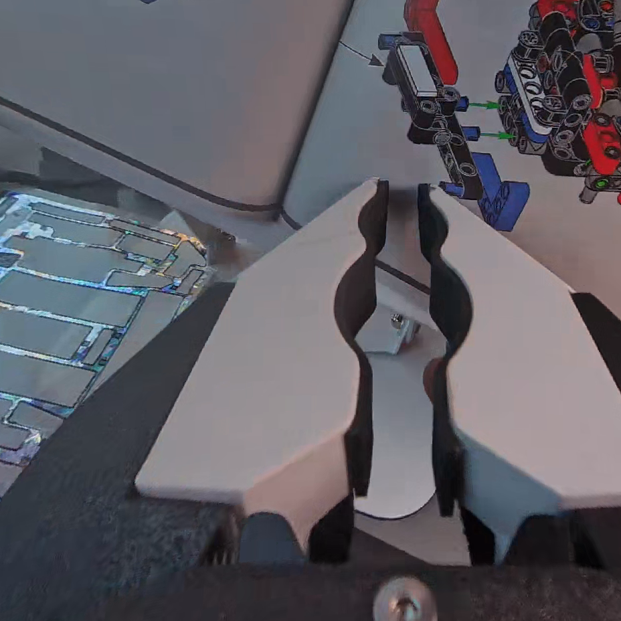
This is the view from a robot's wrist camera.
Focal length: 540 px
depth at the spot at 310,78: 6.1 inches.
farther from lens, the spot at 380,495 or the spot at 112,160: The spot at 380,495.
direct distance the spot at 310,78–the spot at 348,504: 8.3 inches.
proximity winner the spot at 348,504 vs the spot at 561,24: The spot at 561,24.
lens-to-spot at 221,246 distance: 14.6 inches.
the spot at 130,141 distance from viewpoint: 6.8 inches.
